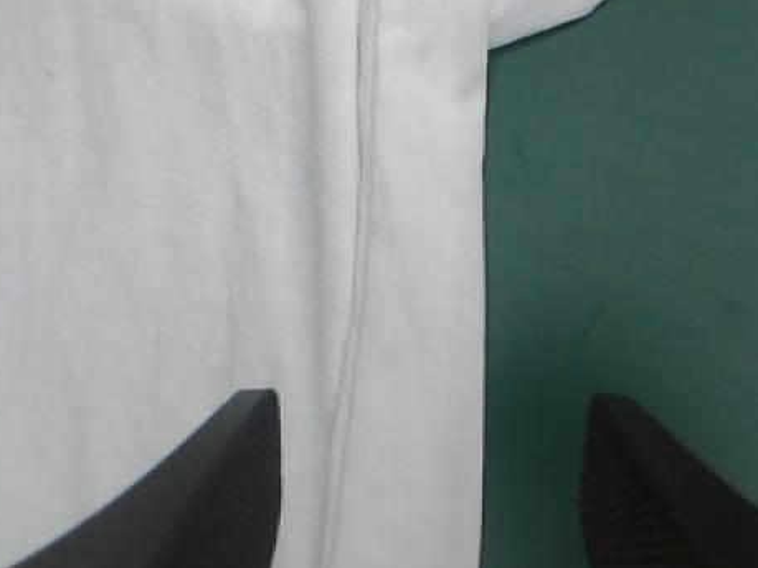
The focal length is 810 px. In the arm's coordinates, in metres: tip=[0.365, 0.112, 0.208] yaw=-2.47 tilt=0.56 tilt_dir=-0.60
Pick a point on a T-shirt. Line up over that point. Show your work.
T-shirt: at (190, 99)
Going straight down, the gripper lands at: (500, 412)
Error right in the picture ≈ -0.102 m
Error up in the picture ≈ 0.099 m
Picture right, in the arm's axes = (cos(yaw), sin(yaw)) = (cos(-2.47), sin(-2.47)) = (-0.783, -0.622)
Picture up, in the arm's axes = (-sin(yaw), cos(yaw)) = (0.622, -0.783)
Move = error right × picture right + error up × picture up = -0.102 × (-0.783, -0.622) + 0.099 × (0.622, -0.783) = (0.141, -0.014) m
New position = tip + move = (0.365, 0.112) + (0.141, -0.014) = (0.506, 0.098) m
Distance to move = √(0.141² + (-0.014)²) = 0.142 m
Lined up already (within 0.02 m)? 0.142 ≥ 0.02, so no
